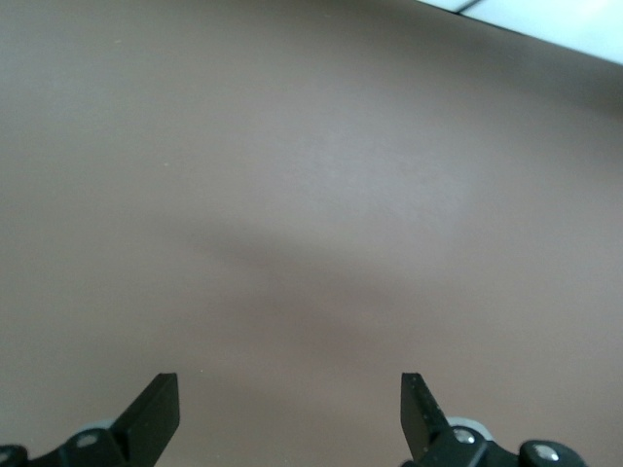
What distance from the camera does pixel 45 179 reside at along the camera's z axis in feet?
1.674

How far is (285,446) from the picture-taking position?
521 mm

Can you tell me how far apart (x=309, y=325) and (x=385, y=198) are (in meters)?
0.195

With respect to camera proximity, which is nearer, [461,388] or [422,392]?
[422,392]

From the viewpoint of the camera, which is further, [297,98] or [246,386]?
[246,386]

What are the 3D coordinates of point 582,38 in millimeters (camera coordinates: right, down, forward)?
(308, -230, 431)

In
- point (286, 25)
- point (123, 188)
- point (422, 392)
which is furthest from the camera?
point (123, 188)

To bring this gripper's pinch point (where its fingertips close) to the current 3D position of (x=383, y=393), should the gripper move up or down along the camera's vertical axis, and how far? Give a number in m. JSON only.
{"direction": "down", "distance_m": 0.147}

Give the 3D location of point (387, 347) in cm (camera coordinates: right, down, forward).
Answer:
(9.7, 14.6, 49.9)

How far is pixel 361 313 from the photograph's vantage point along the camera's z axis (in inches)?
19.61

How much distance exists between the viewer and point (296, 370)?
1.674ft

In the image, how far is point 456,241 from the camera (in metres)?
0.482

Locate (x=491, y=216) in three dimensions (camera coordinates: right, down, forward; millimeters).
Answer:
(224, -27, 476)

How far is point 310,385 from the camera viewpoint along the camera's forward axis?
511mm

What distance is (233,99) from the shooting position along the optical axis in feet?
1.589

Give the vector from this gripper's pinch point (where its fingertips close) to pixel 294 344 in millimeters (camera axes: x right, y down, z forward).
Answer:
(-17, 82, 343)

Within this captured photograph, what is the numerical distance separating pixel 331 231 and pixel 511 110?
0.880ft

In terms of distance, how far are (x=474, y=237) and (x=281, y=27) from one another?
0.361 meters

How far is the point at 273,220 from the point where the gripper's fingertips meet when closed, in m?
0.345

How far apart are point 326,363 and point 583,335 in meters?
0.334

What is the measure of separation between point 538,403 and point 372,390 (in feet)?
0.717

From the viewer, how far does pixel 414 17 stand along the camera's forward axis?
0.460 metres

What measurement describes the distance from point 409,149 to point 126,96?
0.376m

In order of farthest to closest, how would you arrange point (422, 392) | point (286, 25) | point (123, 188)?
point (123, 188) → point (286, 25) → point (422, 392)

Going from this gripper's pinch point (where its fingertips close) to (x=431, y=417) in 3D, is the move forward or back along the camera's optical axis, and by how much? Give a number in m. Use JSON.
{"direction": "back", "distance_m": 0.050}

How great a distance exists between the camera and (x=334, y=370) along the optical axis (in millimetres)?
507
